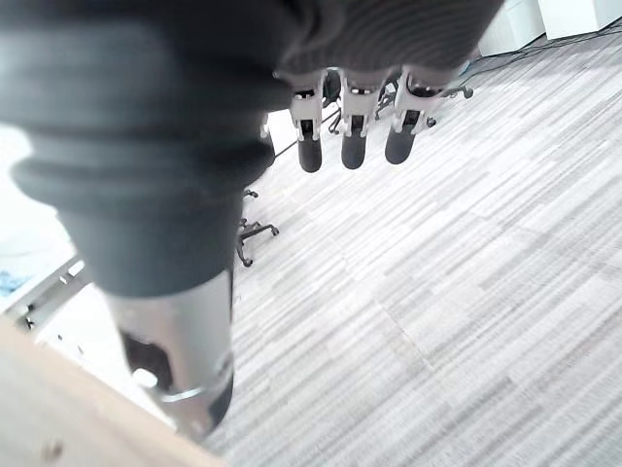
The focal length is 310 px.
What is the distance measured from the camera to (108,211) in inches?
2.47

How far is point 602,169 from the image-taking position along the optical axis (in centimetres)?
90.4

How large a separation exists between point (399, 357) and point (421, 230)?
522 mm

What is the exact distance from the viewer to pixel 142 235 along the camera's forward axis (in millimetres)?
67

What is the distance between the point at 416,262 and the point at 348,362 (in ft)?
1.318

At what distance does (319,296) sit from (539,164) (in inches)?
35.12

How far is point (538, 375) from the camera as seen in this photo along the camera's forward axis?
57.9 cm

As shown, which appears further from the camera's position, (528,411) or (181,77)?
(528,411)

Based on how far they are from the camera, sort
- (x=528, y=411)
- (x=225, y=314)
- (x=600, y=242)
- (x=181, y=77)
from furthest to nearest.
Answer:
(x=600, y=242) > (x=528, y=411) > (x=225, y=314) > (x=181, y=77)

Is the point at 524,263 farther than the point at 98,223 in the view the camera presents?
Yes

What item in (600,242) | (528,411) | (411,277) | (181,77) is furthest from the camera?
(411,277)

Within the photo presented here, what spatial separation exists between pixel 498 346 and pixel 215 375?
742mm

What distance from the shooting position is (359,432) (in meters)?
0.694

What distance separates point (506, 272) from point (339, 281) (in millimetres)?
516

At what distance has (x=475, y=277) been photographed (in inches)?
33.26

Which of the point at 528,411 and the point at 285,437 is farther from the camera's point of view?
the point at 285,437

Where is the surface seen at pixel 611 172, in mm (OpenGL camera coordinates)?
(911, 220, -878)

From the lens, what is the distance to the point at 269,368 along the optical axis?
0.995 m

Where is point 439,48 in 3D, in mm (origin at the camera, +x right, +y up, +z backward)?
(33, 47, -72)

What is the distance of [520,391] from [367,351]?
0.351 metres

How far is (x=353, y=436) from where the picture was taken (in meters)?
0.693

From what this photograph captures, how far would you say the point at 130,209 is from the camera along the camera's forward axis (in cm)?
6.3

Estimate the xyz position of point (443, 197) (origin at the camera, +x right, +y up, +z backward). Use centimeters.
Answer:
(57.5, 19.8, -120.3)
